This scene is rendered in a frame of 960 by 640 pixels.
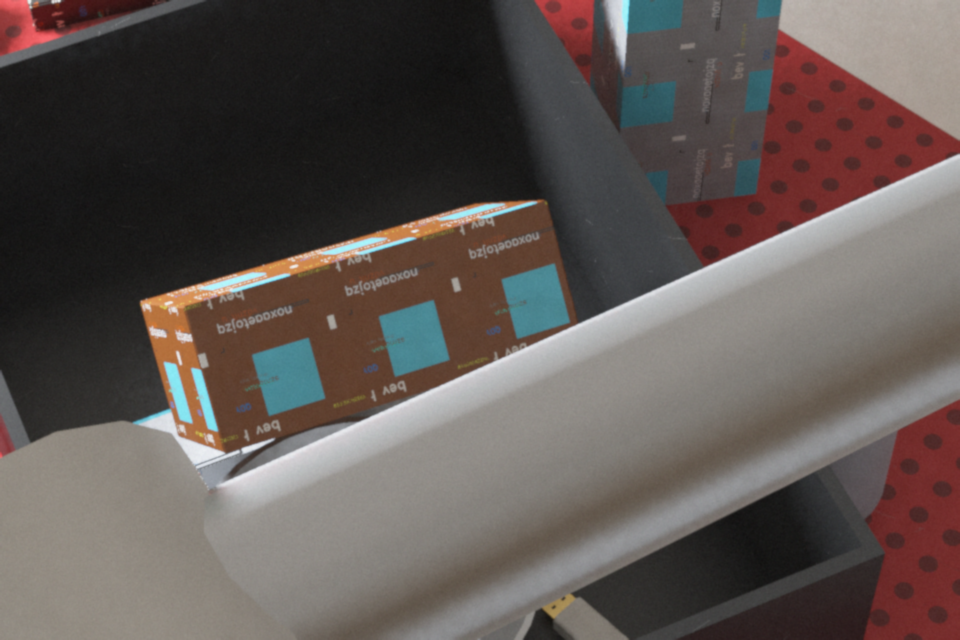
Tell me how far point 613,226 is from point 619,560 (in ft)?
1.78

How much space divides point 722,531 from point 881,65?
147.2 cm

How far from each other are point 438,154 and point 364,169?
39mm

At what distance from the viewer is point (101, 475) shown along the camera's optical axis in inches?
21.96

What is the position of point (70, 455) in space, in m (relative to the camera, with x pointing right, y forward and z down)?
(-0.093, 0.559, 0.031)

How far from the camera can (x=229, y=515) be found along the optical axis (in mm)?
565

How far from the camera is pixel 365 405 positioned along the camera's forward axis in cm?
101.6

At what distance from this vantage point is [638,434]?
0.59m

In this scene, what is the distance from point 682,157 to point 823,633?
0.949 feet

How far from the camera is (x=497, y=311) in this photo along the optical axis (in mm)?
1033

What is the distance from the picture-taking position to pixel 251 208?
1234 millimetres

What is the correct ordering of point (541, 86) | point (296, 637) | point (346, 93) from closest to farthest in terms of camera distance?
point (296, 637), point (541, 86), point (346, 93)

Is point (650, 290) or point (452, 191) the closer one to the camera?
point (650, 290)

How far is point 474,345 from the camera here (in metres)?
1.03

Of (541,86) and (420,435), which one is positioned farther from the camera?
(541,86)

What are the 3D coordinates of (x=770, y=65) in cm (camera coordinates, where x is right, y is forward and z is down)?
(13.7, 116.5, -12.0)

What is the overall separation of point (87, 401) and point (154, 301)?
0.421ft

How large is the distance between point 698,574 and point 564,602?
6.4cm

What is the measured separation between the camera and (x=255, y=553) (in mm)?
558

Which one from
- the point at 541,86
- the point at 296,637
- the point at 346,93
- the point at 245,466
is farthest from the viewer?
the point at 346,93

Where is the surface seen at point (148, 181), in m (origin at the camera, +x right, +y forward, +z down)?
(-0.167, 1.239, -0.070)

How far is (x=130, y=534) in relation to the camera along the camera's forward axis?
1.798 ft

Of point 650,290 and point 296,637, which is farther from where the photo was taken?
point 650,290
